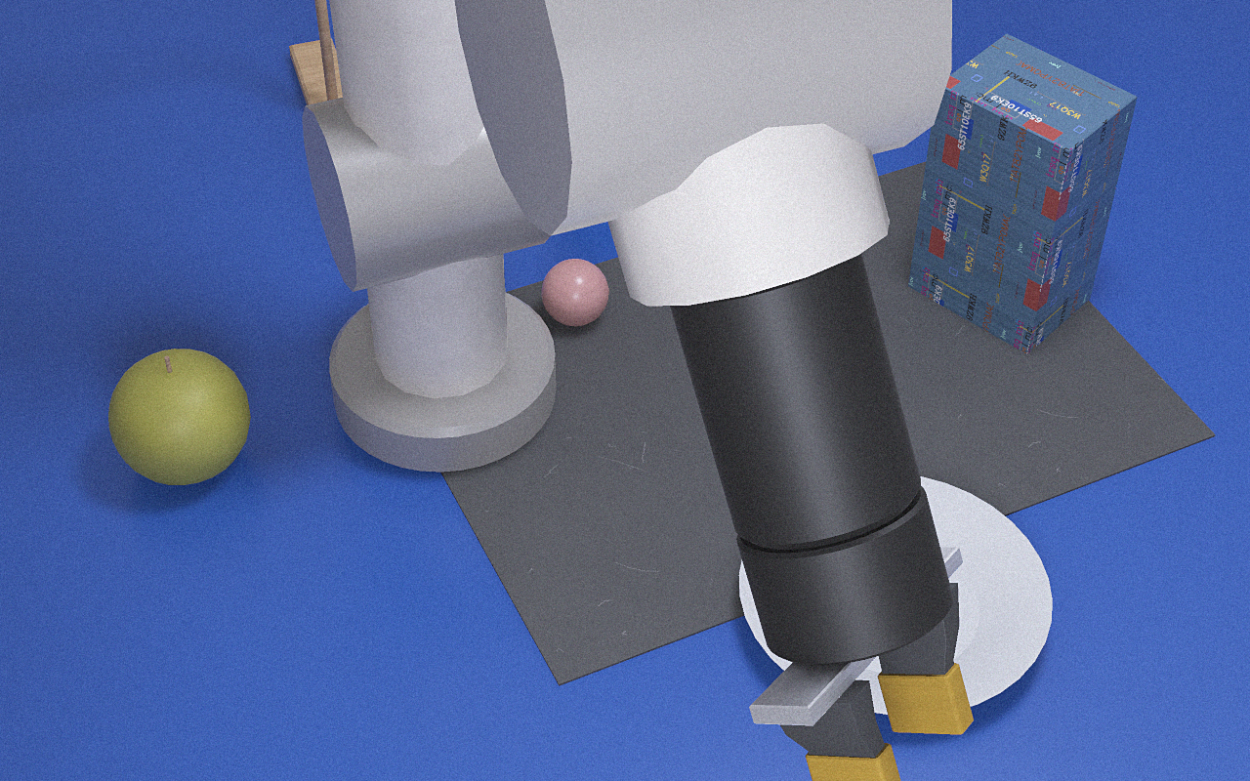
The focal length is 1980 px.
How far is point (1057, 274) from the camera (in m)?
1.132
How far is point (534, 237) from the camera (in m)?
1.018
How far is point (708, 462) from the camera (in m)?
1.100
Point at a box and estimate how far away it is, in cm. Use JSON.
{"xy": [1019, 190], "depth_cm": 109.5}
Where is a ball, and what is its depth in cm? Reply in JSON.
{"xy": [574, 292], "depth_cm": 114.8}
